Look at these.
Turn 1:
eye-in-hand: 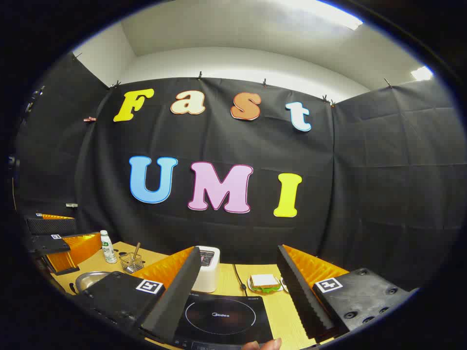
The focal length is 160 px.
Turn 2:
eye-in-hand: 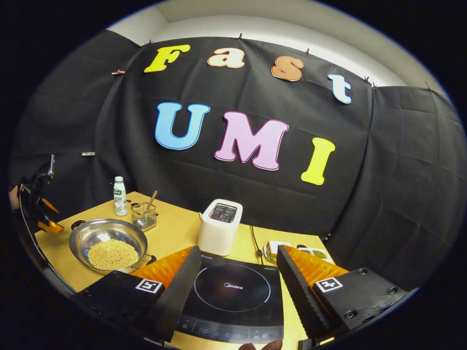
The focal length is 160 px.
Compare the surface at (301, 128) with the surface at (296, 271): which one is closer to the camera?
surface at (296, 271)
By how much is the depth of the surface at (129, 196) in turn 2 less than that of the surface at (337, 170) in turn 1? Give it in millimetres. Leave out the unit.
206
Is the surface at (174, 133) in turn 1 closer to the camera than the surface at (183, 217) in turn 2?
nope
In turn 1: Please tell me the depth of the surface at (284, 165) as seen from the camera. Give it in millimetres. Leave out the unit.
1004
